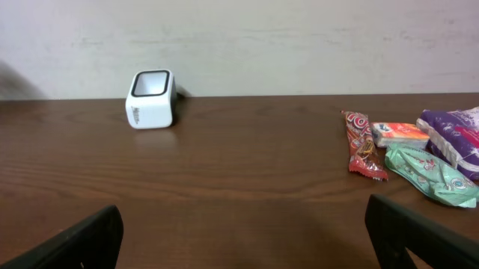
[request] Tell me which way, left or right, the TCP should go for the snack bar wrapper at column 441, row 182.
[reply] Right.
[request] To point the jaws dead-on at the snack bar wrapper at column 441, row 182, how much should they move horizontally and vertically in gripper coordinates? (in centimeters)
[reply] Go 25 centimeters to the right and 10 centimeters down.
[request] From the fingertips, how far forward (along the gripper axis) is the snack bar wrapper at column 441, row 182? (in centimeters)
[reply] That'd be 17 centimeters.
